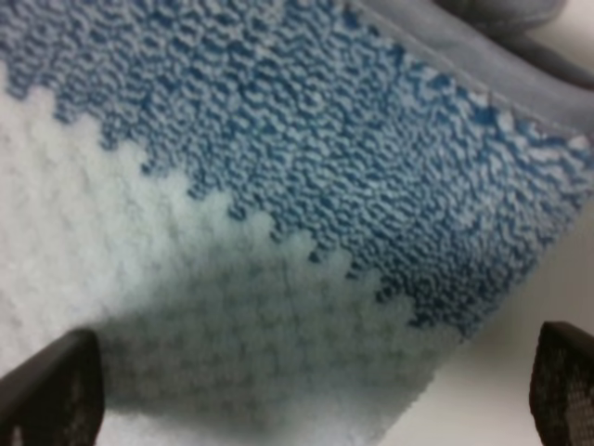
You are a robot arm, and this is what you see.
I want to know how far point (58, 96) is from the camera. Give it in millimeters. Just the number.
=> 96
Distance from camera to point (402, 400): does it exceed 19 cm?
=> no
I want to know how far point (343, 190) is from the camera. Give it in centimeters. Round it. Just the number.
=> 10
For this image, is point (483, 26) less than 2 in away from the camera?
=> no
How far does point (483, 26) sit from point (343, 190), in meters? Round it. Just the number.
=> 0.04
